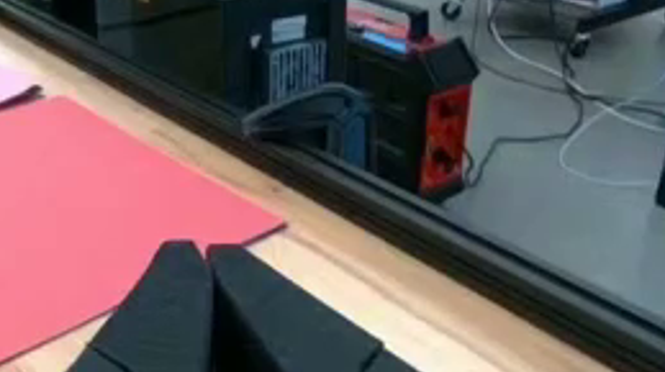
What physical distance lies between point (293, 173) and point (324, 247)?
79mm

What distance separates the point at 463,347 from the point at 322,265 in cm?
7.8

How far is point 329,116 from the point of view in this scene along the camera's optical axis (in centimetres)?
50.9

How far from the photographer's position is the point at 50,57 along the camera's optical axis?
642mm

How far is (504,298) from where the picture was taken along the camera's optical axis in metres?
0.398

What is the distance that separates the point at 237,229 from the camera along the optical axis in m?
0.436

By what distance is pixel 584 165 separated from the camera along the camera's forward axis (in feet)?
7.128

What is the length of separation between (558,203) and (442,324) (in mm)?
1706

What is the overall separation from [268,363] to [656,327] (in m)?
0.328

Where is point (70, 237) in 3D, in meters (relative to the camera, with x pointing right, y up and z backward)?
(-0.134, -0.027, -0.415)

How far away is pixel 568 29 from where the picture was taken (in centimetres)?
296.6

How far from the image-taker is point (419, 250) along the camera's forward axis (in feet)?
1.410

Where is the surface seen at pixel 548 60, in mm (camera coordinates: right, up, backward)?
(632, 387, -2724)

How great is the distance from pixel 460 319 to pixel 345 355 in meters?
0.309

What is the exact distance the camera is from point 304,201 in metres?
0.466

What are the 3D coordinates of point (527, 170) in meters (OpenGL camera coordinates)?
(0.444, 0.041, -2.134)

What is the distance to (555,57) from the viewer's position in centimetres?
274.6
